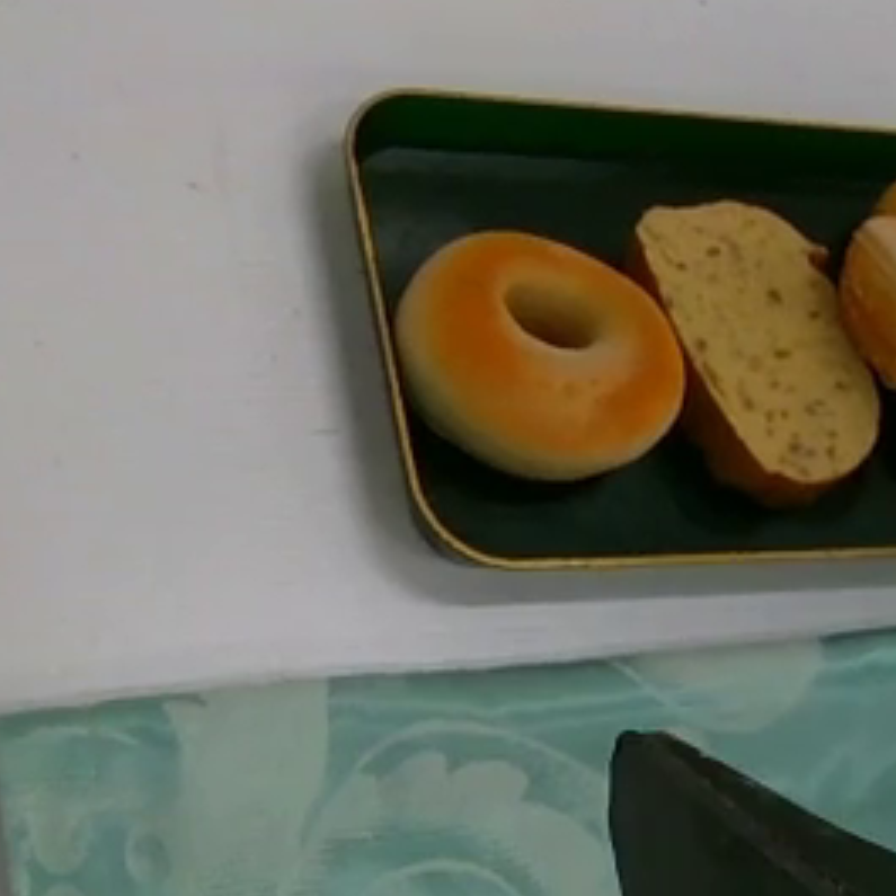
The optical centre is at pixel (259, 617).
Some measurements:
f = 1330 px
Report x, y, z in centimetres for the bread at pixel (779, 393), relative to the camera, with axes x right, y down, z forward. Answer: [17.9, -7.7, 45.5]
